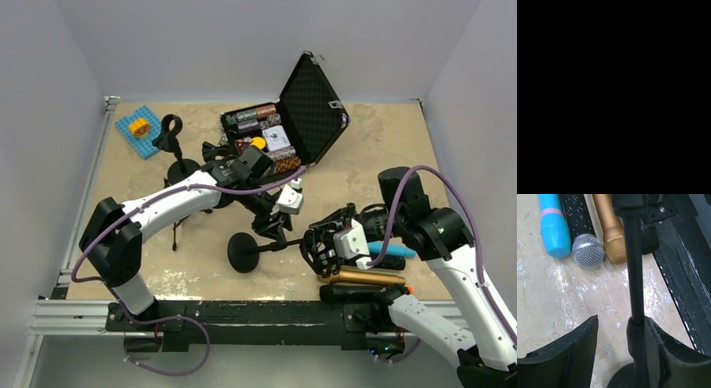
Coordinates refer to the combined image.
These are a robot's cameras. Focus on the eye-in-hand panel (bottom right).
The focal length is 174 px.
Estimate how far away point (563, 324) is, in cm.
28.0
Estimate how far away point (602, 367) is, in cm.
27.7
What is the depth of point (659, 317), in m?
0.308
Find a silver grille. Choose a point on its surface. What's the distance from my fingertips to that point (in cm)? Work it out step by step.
Where the fingertips would meet: at (621, 321), depth ≈ 14.8 cm
Silver grille: at (582, 237), depth ≈ 26.9 cm
Forward = object depth − fingertip depth = 26.9 − 14.8 = 12.1 cm
Right of the fingertips ≈ -6.7 cm
Down from the fingertips ≈ -11.0 cm
Total distance = √(forward² + right² + down²) = √(12.1² + (-6.7)² + (-11.0)²) = 17.7 cm
